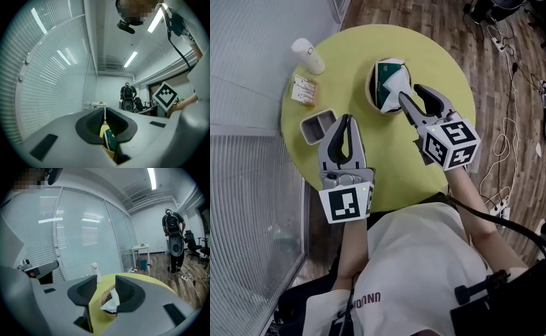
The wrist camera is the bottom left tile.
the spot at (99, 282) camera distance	40.6 cm.
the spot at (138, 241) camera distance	229.4 cm.
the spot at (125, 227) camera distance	153.3 cm.
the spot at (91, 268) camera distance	63.4 cm.
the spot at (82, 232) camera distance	61.4 cm.
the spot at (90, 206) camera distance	73.1 cm.
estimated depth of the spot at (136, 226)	223.7 cm.
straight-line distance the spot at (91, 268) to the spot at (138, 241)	266.6 cm.
